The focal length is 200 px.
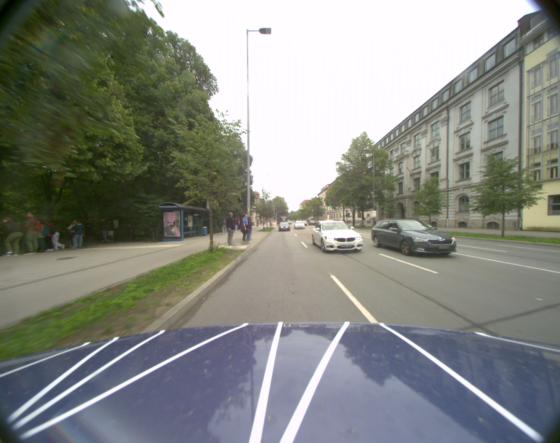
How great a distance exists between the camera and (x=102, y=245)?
1314cm

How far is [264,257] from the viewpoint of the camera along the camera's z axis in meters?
9.08

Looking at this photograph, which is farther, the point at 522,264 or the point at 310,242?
the point at 310,242

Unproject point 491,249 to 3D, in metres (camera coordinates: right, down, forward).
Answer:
(9.59, 1.17, 8.97)

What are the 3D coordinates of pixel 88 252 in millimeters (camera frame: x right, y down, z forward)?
(-10025, 1472, 10238)

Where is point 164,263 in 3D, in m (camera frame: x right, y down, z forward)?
(-3.99, 1.38, 6.77)

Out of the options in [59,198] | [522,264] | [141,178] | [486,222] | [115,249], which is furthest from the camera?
[59,198]

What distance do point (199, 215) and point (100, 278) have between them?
44.8ft

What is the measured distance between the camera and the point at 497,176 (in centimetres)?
1578

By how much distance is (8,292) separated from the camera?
3949 millimetres

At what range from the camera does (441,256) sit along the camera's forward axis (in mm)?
7358

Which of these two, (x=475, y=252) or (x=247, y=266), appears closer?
(x=247, y=266)

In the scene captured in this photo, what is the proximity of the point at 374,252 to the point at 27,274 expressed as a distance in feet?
38.5

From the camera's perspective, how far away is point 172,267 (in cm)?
620

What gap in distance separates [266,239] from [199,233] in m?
6.89

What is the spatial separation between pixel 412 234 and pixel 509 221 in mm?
24723

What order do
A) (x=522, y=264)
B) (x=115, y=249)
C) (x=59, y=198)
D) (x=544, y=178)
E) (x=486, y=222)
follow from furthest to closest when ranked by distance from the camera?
1. (x=59, y=198)
2. (x=486, y=222)
3. (x=544, y=178)
4. (x=115, y=249)
5. (x=522, y=264)

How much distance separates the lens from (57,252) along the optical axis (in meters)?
10.5

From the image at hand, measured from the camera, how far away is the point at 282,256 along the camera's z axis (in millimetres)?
8392

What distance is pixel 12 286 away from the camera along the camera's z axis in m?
4.42

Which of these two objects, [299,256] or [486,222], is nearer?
[299,256]

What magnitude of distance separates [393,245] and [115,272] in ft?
33.5

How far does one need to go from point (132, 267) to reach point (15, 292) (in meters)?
2.28
